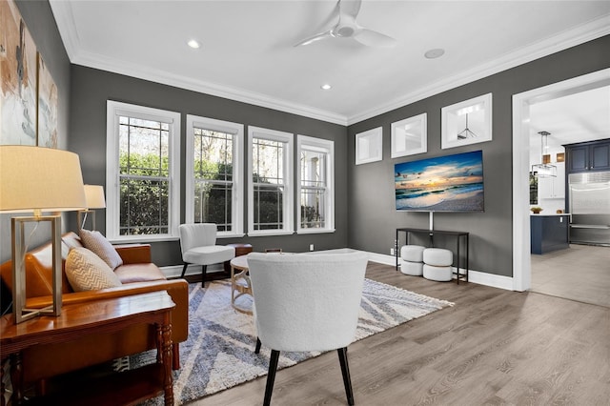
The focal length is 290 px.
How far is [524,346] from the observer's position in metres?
2.27

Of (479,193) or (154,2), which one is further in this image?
(479,193)

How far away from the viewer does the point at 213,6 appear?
9.34ft

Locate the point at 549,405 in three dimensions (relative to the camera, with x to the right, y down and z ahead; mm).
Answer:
(1350, 1118, 1603)

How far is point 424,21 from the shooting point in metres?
3.06

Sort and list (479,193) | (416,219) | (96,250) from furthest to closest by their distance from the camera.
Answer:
1. (416,219)
2. (479,193)
3. (96,250)

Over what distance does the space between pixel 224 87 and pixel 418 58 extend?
296 cm

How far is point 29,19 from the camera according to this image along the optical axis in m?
2.06

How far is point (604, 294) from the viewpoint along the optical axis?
3537mm

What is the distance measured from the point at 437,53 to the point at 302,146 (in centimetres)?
287

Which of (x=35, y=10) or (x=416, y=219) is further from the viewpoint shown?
(x=416, y=219)

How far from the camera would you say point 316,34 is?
2.99m

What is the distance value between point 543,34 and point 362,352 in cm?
400

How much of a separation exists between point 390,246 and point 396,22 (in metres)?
3.65

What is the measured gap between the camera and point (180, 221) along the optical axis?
14.5ft

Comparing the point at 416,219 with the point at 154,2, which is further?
the point at 416,219

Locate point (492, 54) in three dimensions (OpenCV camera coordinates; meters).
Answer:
(2.43, -1.92, 3.77)

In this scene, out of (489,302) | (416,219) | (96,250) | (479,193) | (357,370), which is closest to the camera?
(357,370)

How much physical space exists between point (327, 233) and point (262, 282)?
4.63 meters

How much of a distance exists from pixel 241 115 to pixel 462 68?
3.48 metres

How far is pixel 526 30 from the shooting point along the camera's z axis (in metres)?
3.23

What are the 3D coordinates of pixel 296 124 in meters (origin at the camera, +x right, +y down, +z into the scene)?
(-0.16, -1.54, 5.70)

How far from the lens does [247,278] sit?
324 cm
